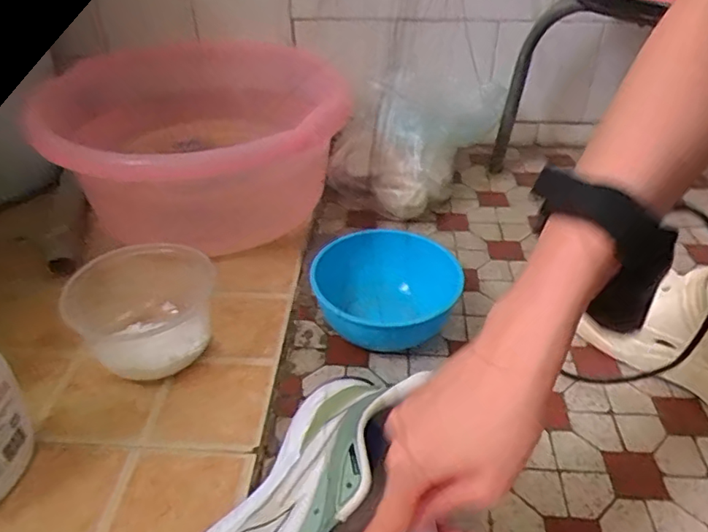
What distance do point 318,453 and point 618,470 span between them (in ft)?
0.866

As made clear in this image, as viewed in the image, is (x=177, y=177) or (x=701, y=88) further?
(x=177, y=177)

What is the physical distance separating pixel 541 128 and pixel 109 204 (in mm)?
673

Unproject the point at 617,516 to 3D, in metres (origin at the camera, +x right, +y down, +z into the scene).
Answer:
(0.203, 0.193, 0.429)

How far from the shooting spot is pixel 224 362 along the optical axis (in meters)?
0.540

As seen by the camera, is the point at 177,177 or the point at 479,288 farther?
the point at 479,288

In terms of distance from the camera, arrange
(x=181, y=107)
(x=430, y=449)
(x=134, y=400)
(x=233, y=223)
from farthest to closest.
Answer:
(x=181, y=107) → (x=233, y=223) → (x=134, y=400) → (x=430, y=449)

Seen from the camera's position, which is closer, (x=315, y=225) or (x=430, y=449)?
(x=430, y=449)

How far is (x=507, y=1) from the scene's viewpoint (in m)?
0.849

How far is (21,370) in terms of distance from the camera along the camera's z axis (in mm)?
521

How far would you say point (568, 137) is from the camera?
0.922 m

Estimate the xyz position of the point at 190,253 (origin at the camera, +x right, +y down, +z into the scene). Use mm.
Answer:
(-176, -13, 600)

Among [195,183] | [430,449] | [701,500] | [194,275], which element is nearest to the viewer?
[430,449]

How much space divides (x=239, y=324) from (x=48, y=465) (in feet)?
0.687

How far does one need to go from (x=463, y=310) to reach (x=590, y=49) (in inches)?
18.94

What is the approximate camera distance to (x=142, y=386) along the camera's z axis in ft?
1.664

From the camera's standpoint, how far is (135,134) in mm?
770

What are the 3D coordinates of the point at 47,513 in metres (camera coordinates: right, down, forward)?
(-0.233, 0.188, 0.424)

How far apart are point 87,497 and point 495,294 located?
0.447 metres

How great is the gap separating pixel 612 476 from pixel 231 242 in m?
0.503

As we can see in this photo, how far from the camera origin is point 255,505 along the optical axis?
13.73 inches

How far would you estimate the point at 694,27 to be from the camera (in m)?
0.286

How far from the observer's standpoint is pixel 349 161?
30.52 inches
